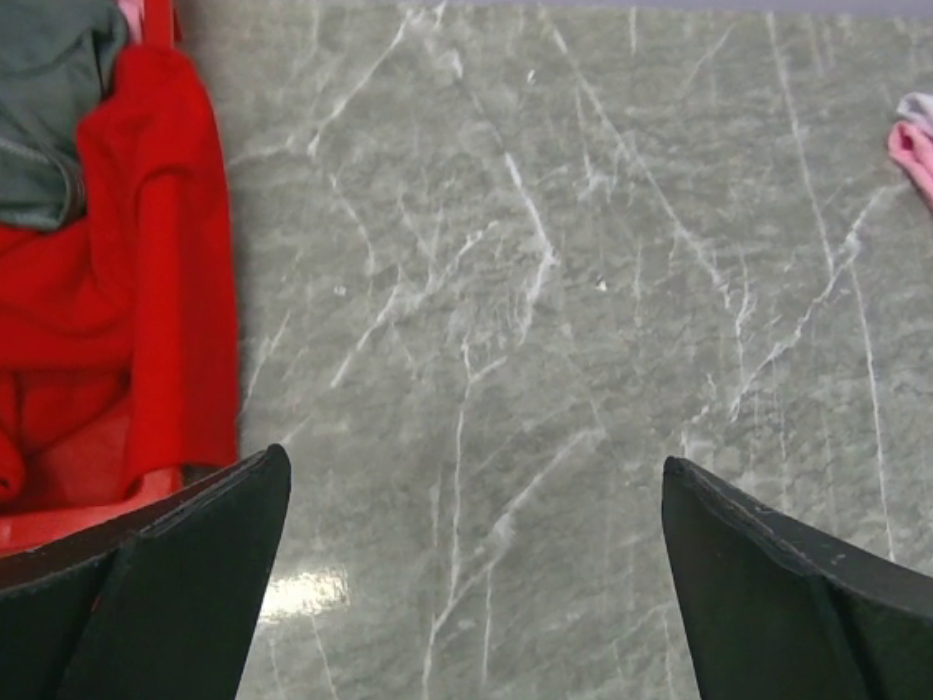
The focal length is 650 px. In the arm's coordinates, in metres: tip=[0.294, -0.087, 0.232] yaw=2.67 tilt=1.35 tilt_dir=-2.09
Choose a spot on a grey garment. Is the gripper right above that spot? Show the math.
Grey garment: pixel (47, 47)
Going straight down, the gripper lands at: (402, 605)
Offset right in the picture ≈ -0.216 m
Offset up in the picture ≈ 0.263 m
Picture right, in the arm's axes = (cos(yaw), sin(yaw)) = (cos(2.67), sin(2.67)) = (-0.891, 0.454)
Picture up, in the arm's axes = (-sin(yaw), cos(yaw)) = (-0.454, -0.891)
Move = offset right × picture right + offset up × picture up = -0.216 × (-0.891, 0.454) + 0.263 × (-0.454, -0.891) = (0.073, -0.332) m
Target = tip + move = (0.294, -0.087) + (0.073, -0.332) = (0.367, -0.419) m
Length of the move = √(0.073² + (-0.332)²) = 0.340 m
Lined up (within 0.02 m)? 0.340 ≥ 0.02, so no
